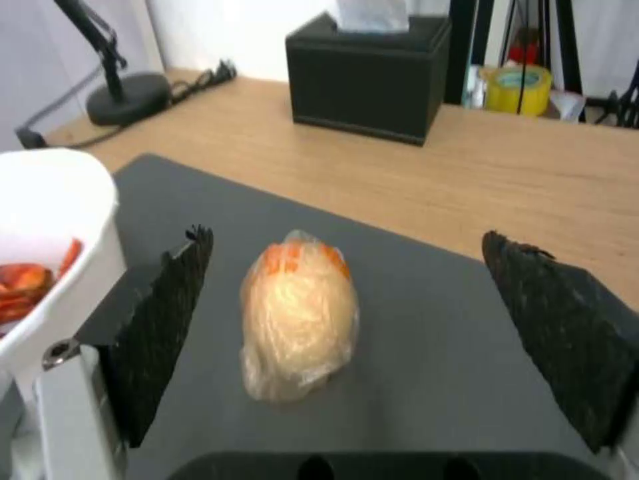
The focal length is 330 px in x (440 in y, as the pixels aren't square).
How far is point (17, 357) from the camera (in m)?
0.155
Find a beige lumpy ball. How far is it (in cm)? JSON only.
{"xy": [297, 314], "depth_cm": 20.1}
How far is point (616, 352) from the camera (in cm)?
7.2
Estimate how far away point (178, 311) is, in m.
0.095
